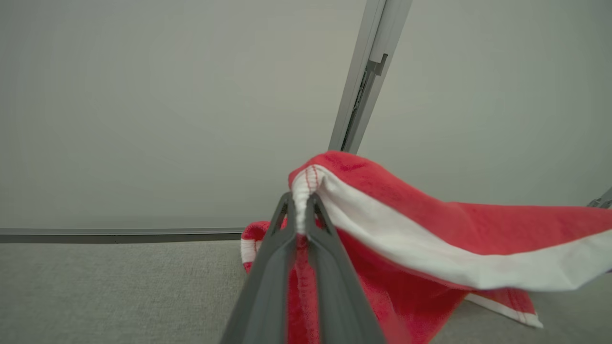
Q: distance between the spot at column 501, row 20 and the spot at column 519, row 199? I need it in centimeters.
64.7
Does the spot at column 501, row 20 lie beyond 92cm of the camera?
no
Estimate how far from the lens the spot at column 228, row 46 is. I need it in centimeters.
35.6
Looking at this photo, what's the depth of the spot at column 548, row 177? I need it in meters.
0.732
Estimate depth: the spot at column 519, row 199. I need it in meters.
0.784
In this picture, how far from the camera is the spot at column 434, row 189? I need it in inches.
26.2
